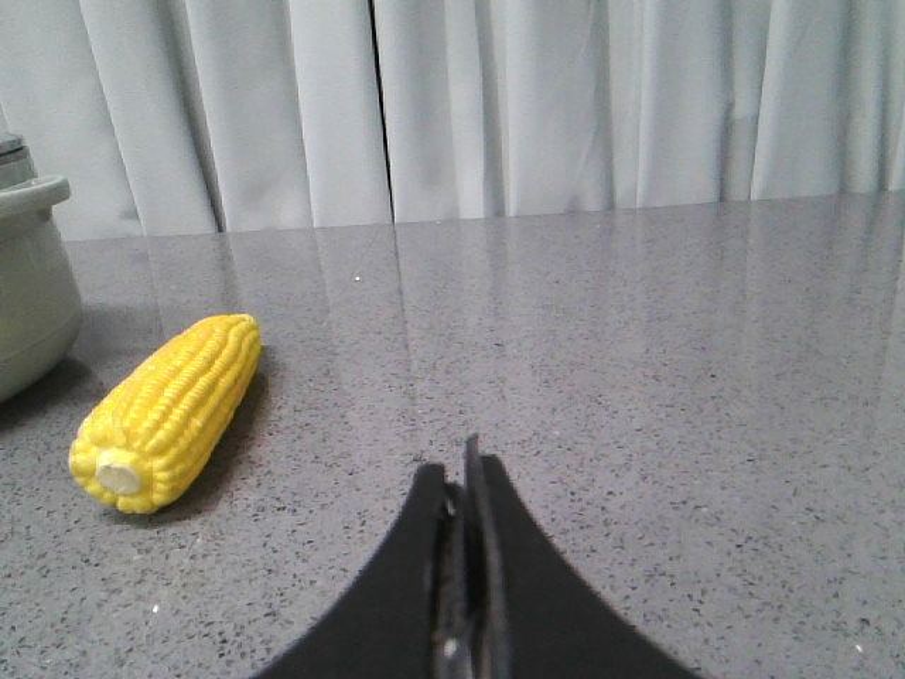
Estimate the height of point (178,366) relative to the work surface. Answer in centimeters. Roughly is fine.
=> 5
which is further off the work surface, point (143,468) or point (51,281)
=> point (51,281)
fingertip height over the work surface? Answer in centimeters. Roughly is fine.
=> 10
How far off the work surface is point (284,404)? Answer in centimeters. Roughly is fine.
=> 0
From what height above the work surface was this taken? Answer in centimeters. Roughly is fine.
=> 17
